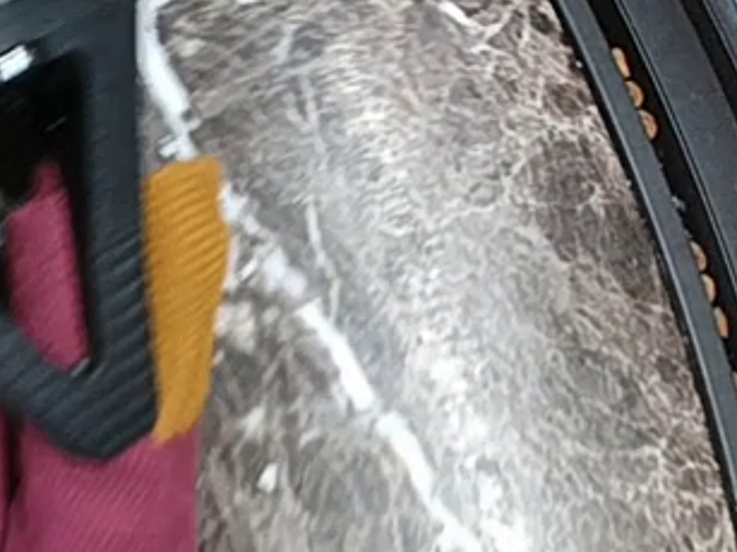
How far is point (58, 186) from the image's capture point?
124 millimetres

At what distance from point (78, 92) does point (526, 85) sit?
111 mm

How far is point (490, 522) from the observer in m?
0.16

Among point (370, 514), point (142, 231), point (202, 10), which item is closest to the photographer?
point (142, 231)

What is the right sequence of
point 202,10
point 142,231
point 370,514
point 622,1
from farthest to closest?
point 622,1, point 202,10, point 370,514, point 142,231

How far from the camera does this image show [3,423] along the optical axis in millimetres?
139

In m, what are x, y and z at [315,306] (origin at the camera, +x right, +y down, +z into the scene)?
(-0.011, 0.006, 0.166)

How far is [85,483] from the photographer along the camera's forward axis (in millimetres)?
124

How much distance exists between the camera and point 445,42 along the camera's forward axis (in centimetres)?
18.8

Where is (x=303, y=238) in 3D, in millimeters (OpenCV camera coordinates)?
(-13, -8, 169)

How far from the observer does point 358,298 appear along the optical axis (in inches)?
6.62

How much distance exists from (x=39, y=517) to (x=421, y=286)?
0.09 m

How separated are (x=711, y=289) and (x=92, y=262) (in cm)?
14.2

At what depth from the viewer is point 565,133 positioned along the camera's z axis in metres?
0.19

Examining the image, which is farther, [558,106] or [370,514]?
[558,106]

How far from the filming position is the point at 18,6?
0.10m

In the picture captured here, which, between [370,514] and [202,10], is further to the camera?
[202,10]

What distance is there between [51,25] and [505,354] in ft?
0.36

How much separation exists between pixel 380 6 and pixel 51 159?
93 mm

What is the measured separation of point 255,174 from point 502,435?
7.4cm

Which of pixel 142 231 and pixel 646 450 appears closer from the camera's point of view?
pixel 142 231

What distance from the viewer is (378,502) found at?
0.521 feet

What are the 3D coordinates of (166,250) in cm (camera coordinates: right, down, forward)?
(-3.3, -0.4, 13.2)
